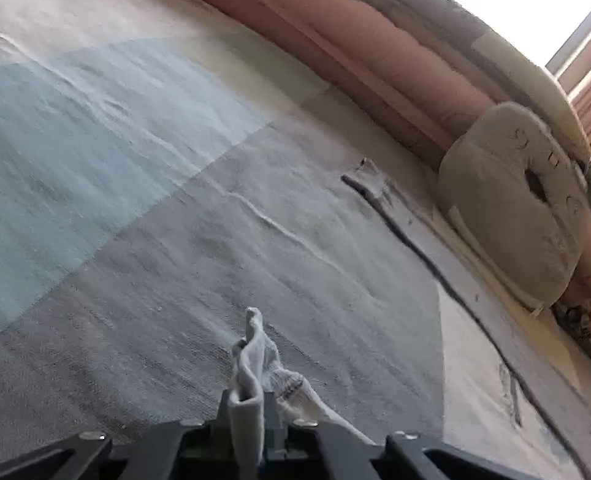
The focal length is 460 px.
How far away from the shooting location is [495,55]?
0.834 meters

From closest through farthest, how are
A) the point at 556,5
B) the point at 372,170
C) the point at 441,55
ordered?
1. the point at 372,170
2. the point at 441,55
3. the point at 556,5

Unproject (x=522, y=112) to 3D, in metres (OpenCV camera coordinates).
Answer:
(0.411, -0.238, 0.733)

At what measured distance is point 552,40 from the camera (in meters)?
2.177

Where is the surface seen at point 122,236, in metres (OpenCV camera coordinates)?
(-0.093, -0.003, 0.235)

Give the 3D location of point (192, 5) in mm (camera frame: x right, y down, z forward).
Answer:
(-176, -435, 746)

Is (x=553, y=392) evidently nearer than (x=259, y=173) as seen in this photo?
No

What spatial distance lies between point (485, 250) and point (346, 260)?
0.364 meters

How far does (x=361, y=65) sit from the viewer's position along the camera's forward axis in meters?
0.837

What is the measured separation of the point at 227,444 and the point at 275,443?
0.46 inches

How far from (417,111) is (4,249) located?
79.8cm

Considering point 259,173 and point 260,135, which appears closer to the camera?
point 259,173

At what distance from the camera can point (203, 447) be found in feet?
0.315

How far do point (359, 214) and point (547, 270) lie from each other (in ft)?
1.257

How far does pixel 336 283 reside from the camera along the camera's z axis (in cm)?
33.1

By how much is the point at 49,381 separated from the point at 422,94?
816 millimetres

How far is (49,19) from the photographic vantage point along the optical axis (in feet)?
1.268

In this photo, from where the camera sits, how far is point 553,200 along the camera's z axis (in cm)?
71.2

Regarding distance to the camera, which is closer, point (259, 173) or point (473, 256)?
point (259, 173)

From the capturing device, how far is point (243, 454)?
96mm

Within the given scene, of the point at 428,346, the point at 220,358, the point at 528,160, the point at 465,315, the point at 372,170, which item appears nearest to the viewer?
the point at 220,358

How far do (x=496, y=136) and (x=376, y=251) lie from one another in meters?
0.424

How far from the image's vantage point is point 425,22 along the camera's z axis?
2.772 ft
